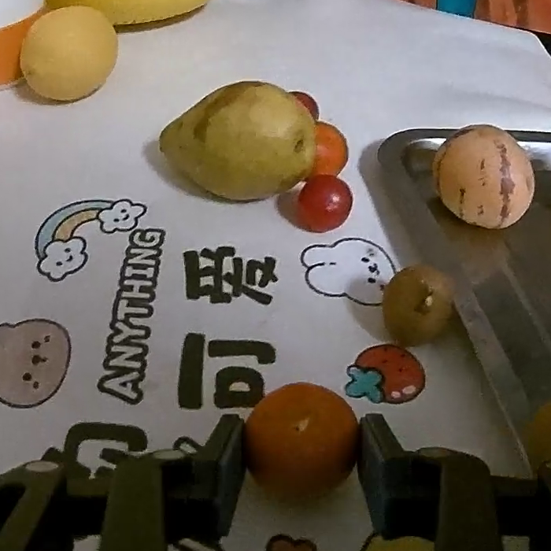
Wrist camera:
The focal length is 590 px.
The way the pear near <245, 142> must go, vertically in the frame, to land at the pale yellow fruit near <69, 46> is up.
Left/right direction to push the pear to the pale yellow fruit near <69, 46>: left.
